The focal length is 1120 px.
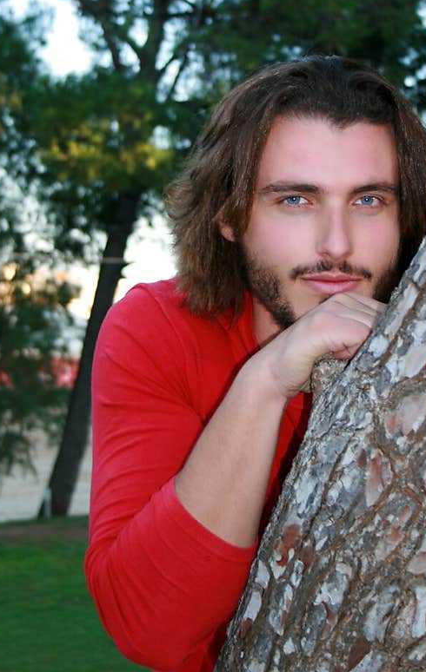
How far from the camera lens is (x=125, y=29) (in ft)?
42.8

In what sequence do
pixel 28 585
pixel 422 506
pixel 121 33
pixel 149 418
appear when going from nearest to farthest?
pixel 422 506
pixel 149 418
pixel 28 585
pixel 121 33

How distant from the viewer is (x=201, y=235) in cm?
221

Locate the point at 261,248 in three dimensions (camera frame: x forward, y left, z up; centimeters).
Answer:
(189, -8, 15)

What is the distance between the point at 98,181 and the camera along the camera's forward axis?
1252 centimetres

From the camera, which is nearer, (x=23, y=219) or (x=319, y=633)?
(x=319, y=633)

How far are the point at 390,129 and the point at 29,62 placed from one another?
40.5 ft

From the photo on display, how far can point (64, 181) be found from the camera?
41.9ft

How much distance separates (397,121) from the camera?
6.70ft

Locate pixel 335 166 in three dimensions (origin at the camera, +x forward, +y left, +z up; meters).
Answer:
(1.83, -0.20, 0.28)

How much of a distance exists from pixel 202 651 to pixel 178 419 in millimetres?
398

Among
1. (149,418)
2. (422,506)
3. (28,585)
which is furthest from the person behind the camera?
(28,585)

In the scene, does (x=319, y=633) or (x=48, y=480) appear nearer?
(x=319, y=633)

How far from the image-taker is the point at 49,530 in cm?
1274

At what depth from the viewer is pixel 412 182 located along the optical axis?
6.60 ft

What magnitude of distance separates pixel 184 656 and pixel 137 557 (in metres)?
0.18

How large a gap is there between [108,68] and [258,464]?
39.0ft

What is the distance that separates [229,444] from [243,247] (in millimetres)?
610

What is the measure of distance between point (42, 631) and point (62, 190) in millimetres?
6118

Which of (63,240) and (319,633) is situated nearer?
(319,633)

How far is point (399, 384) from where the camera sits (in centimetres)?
133

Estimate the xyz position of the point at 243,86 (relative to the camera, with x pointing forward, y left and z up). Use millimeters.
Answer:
(2179, -60, 494)

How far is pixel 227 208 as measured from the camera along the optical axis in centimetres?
212
